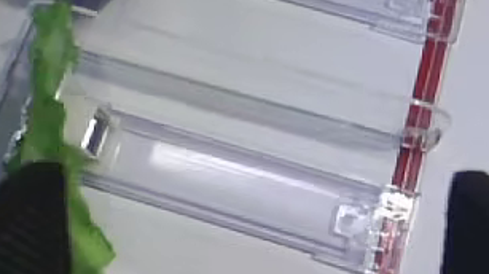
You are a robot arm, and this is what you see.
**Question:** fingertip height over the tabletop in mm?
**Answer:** About 211 millimetres

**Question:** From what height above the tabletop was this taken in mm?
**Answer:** About 335 millimetres

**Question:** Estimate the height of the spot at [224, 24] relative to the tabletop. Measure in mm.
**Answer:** About 0 millimetres

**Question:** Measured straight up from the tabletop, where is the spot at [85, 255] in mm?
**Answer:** About 77 millimetres

